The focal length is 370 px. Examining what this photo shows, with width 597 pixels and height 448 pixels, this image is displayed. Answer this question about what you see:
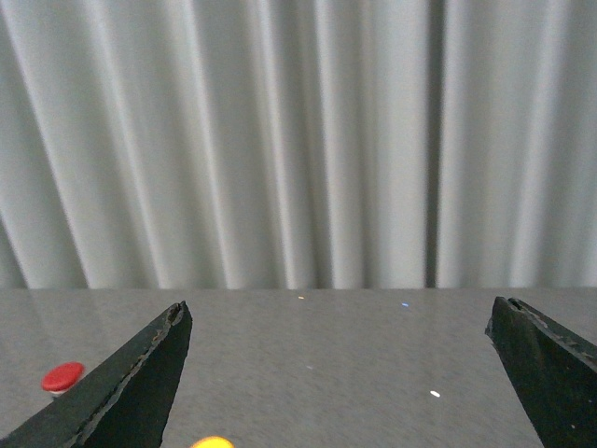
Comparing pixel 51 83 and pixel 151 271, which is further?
pixel 151 271

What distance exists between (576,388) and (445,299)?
532 mm

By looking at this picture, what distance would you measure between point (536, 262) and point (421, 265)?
184mm

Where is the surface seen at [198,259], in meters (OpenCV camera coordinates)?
(-0.192, 0.060, 0.708)

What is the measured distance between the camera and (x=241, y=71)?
570 millimetres

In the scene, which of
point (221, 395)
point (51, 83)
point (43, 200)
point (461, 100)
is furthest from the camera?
point (43, 200)

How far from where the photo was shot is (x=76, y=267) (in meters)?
0.73

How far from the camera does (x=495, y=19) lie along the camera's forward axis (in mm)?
489

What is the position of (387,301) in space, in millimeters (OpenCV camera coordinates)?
(138, 113, 578)

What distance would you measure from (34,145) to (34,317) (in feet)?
0.98

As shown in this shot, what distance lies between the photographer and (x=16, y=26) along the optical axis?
543 mm

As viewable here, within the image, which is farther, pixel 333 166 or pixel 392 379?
pixel 333 166

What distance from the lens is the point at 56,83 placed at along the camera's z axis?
0.58 meters

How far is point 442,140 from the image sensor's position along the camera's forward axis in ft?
1.80

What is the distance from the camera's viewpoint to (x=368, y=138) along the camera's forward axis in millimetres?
582

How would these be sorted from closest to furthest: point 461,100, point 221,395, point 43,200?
point 221,395 < point 461,100 < point 43,200

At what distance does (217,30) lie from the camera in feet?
1.76

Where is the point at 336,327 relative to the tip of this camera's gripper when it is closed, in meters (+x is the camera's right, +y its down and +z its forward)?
(0.045, 0.118, 0.426)

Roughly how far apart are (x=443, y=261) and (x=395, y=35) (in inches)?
13.94

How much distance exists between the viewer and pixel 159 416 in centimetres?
8.3

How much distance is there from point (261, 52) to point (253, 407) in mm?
473

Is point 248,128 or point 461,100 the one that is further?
point 248,128

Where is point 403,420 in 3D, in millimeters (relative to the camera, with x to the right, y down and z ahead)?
(105, 193, 371)

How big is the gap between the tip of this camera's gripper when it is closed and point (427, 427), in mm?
334

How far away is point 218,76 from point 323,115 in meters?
0.17

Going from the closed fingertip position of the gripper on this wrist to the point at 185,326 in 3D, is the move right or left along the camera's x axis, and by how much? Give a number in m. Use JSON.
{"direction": "left", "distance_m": 0.038}

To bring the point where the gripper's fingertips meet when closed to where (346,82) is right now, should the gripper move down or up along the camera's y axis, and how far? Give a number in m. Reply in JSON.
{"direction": "up", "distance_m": 0.237}
